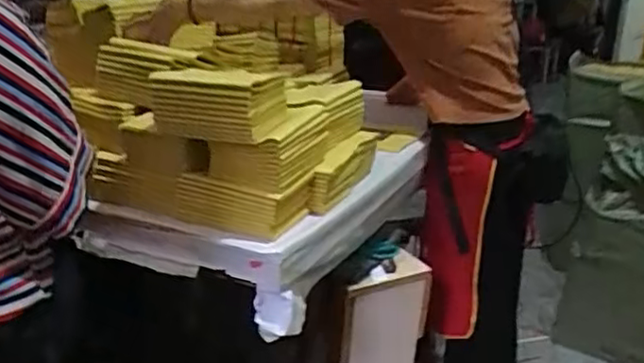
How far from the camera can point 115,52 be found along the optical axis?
1.020 m

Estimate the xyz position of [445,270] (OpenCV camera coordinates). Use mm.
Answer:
(274, 198, 1478)

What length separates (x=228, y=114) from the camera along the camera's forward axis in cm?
94.2

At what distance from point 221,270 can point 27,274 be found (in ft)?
0.846

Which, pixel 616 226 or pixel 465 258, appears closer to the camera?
pixel 465 258

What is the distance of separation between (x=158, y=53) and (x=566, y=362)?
5.069 feet

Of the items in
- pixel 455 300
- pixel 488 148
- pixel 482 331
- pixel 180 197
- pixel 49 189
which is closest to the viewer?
pixel 49 189

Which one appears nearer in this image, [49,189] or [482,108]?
[49,189]

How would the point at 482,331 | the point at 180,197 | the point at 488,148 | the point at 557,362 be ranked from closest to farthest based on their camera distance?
the point at 180,197 → the point at 488,148 → the point at 482,331 → the point at 557,362

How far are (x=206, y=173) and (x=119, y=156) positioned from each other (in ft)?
0.592

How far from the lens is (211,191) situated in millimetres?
935

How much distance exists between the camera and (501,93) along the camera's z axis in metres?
1.307

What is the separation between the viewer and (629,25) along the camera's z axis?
2622 millimetres

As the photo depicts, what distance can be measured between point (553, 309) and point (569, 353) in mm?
137

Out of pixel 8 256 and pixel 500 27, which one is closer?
pixel 8 256

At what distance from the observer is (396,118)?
185.9 cm

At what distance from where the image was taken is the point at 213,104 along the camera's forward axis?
94.0 cm

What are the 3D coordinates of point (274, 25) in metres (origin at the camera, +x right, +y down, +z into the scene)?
(-0.134, -0.436, 1.867)

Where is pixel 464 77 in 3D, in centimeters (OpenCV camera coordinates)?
(31.4, -22.8, 146.9)

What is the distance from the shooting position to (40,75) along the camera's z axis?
0.847 m

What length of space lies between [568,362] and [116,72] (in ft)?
5.094

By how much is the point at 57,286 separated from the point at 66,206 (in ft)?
0.855

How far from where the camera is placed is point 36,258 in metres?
0.931
